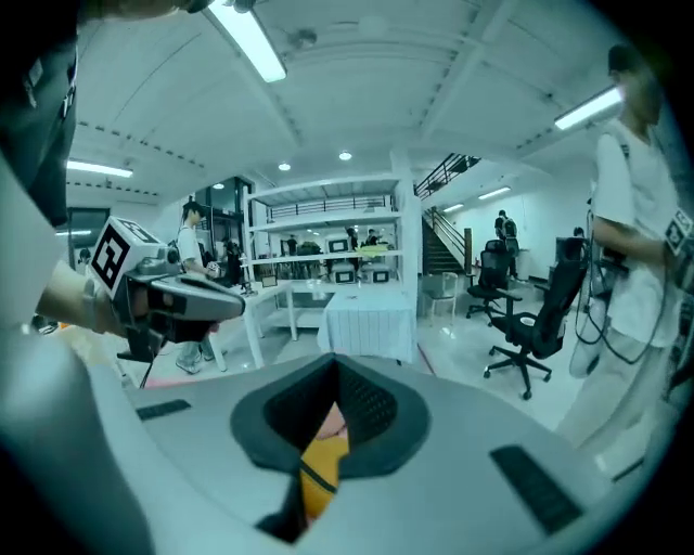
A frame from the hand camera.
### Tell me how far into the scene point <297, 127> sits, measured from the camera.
about 1.78 meters

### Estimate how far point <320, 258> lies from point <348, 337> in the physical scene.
about 0.98 meters

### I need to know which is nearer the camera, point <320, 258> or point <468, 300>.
point <320, 258>

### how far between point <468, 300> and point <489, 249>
about 0.92 meters

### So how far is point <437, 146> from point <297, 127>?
about 2.09 meters

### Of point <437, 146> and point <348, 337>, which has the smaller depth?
point <348, 337>

